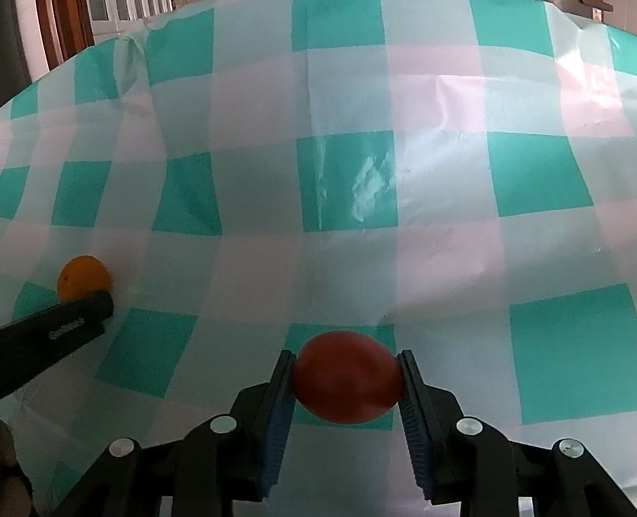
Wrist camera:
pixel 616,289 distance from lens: 10.3 centimetres.
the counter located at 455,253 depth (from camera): 16.9 centimetres.
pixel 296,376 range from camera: 10.5 centimetres.
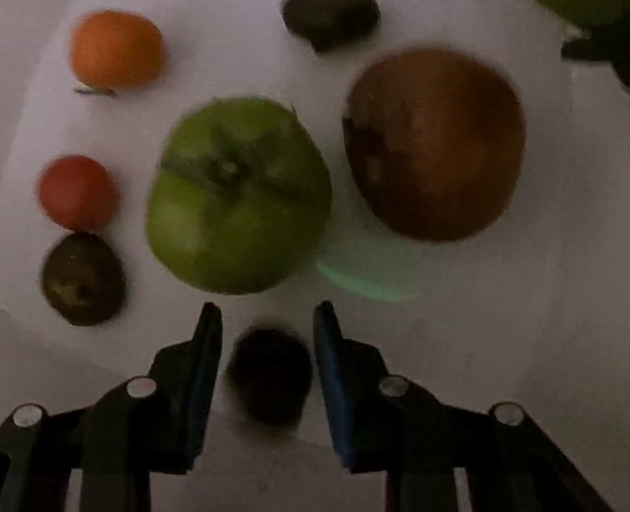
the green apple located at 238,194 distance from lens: 9.7 centimetres.
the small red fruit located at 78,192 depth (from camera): 13.2 centimetres.
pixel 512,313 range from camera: 15.0 centimetres.
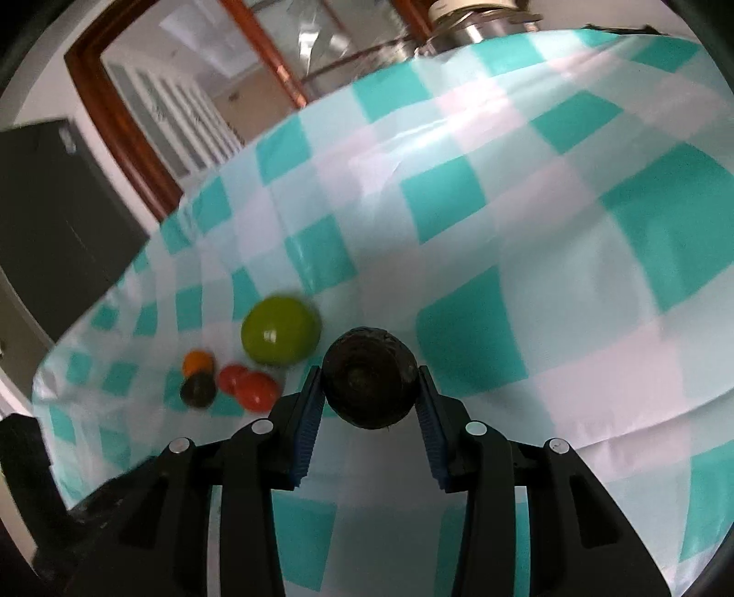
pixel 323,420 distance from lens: 17.2 centimetres.
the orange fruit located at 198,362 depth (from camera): 26.6 centimetres.
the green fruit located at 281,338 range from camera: 19.9 centimetres.
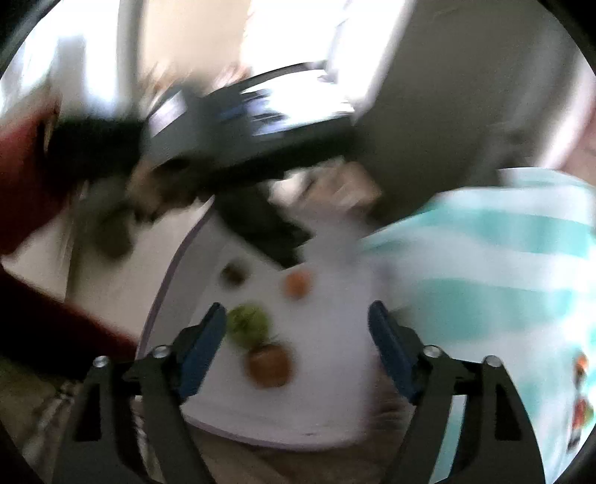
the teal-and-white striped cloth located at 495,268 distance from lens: 19.4 centimetres.
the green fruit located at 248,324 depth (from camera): 28.5 centimetres.
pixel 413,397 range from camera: 6.0 centimetres.
